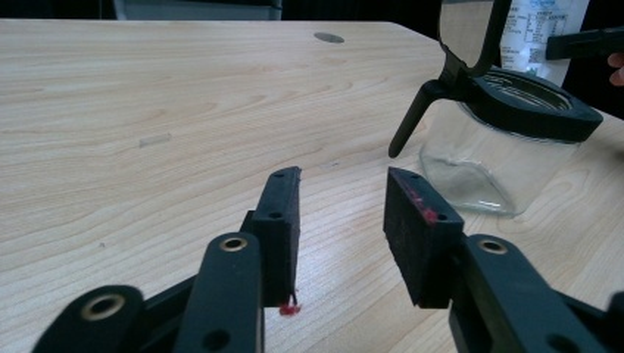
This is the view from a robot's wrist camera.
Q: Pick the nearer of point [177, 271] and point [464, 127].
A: Point [177, 271].
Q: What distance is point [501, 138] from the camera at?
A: Roughly 188 millimetres.
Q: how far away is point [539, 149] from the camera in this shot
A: Roughly 188 millimetres.
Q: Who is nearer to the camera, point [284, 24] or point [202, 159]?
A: Point [202, 159].
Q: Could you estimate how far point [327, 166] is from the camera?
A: Roughly 238 millimetres.
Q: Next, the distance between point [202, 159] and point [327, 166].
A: Roughly 89 millimetres.
